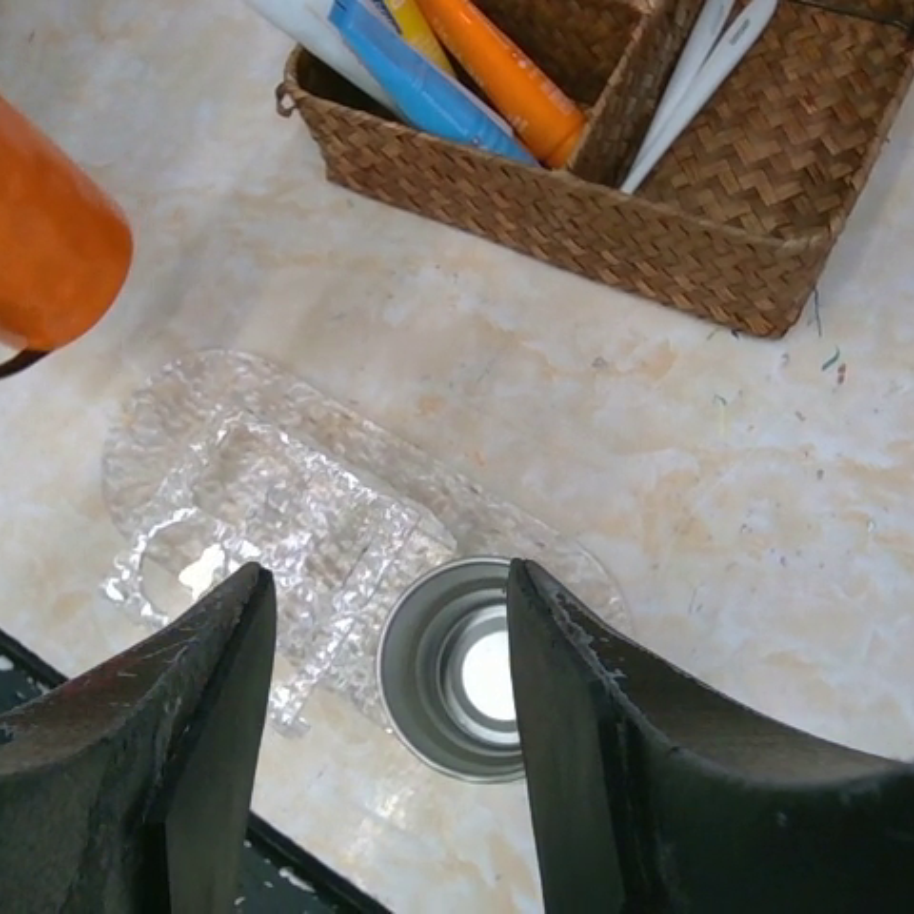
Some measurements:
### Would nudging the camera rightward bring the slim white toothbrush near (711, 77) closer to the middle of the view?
Yes

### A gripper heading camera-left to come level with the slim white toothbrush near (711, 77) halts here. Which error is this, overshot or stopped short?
Overshot

